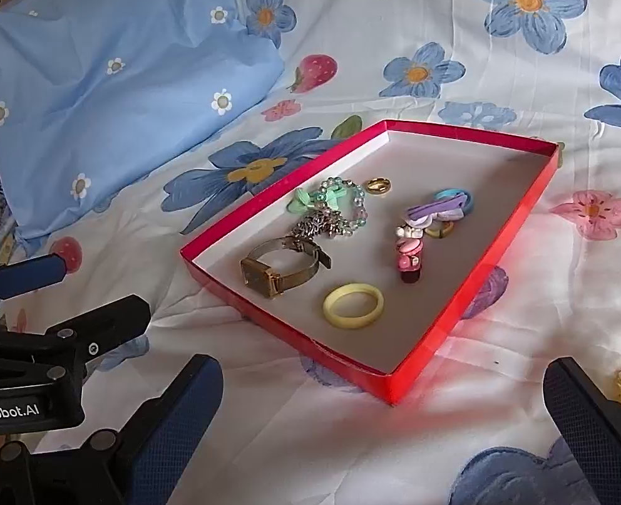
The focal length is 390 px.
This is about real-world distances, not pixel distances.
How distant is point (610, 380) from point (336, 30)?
73.3 centimetres

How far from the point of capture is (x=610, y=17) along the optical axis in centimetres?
36.6

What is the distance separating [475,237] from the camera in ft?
0.87

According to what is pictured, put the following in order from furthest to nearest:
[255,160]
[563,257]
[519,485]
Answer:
[255,160]
[563,257]
[519,485]

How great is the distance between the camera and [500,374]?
173 mm

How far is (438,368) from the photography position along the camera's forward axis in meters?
0.19

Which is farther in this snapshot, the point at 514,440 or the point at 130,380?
the point at 130,380

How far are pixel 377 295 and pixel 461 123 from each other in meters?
0.35

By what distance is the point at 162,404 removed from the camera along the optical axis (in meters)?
0.09

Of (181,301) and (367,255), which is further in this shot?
(181,301)

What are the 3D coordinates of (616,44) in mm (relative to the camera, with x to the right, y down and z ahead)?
(440, -317, 376)

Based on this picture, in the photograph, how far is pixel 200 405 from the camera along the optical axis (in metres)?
0.10

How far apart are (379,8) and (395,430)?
67.9 centimetres

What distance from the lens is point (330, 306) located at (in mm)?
248

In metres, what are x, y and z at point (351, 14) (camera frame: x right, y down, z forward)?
(0.060, -0.450, 0.628)

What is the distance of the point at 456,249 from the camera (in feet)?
0.86

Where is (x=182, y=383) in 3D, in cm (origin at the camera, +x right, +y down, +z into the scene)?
(-3.5, 3.4, 9.4)

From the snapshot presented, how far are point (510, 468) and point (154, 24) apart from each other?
1.00 metres

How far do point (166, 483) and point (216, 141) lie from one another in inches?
26.34

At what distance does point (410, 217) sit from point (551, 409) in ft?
0.68

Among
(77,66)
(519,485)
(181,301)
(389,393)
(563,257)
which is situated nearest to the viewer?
(519,485)

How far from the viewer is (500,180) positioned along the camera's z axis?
317mm

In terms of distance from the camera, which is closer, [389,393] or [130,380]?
[389,393]
